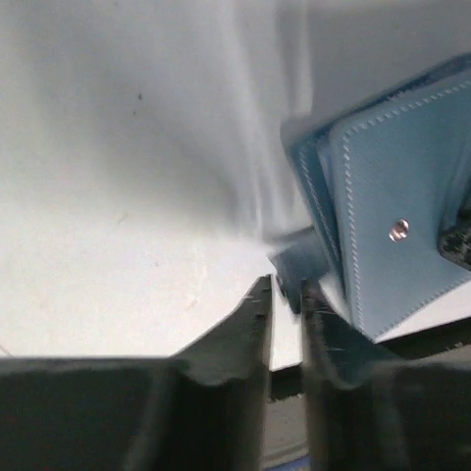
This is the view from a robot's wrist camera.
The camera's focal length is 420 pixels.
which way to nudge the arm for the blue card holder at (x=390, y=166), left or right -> right
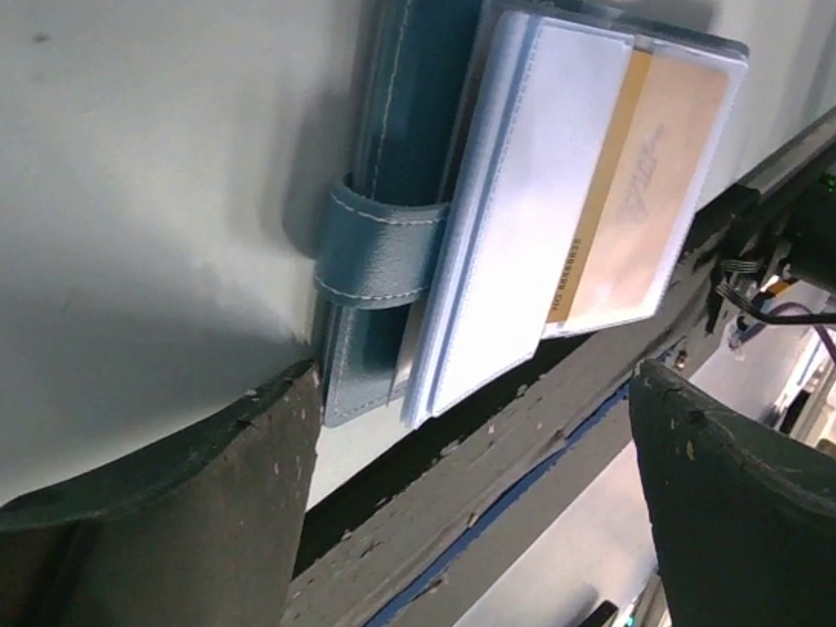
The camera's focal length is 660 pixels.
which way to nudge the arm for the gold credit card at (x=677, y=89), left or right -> right
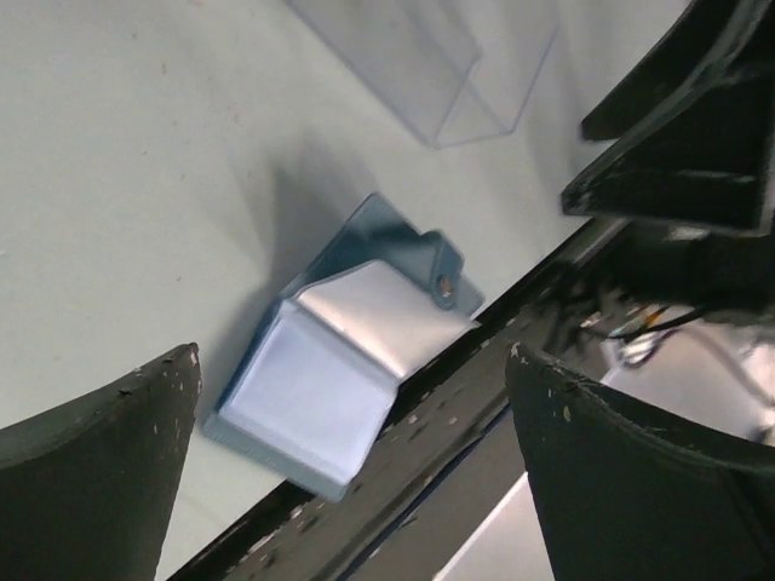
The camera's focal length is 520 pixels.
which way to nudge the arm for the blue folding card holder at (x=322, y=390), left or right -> left
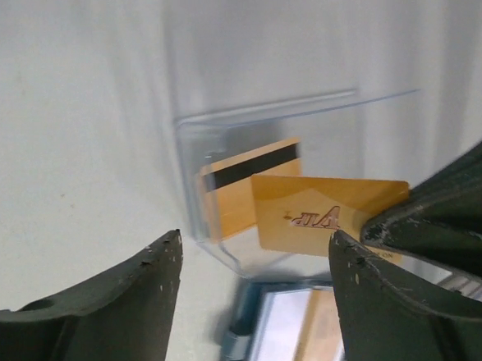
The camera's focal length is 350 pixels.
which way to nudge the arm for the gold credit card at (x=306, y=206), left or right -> right
